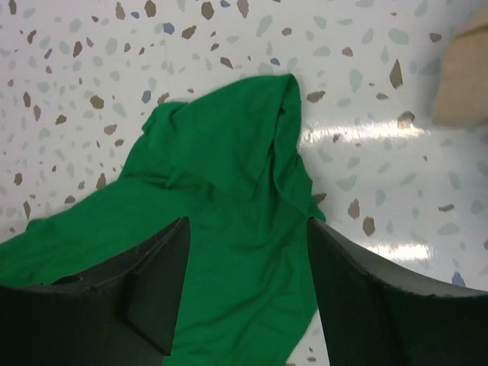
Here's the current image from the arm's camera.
- Relative to the gripper, how far over to the left or right is the green cloth at (214, 160)? (Unit: mm) No need to be exact.
- left by 37mm
- What is the depth value of the green cloth at (214, 160)? (Unit: mm) No need to be exact.
- 320mm
